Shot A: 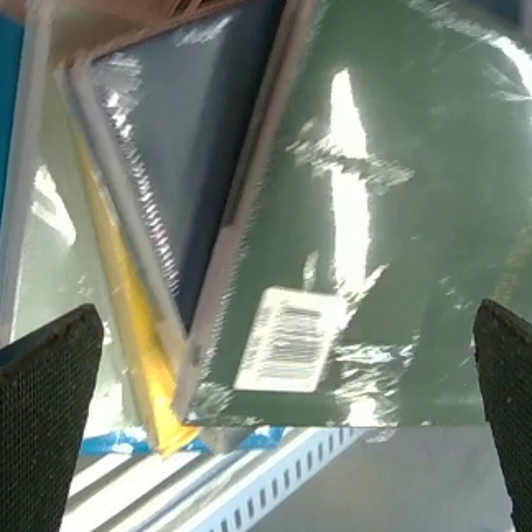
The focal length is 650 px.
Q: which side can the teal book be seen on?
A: Right
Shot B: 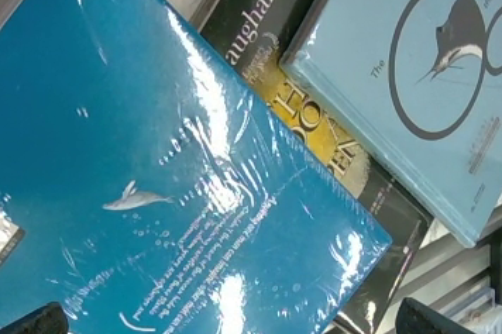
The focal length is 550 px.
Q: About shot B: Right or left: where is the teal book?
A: Left
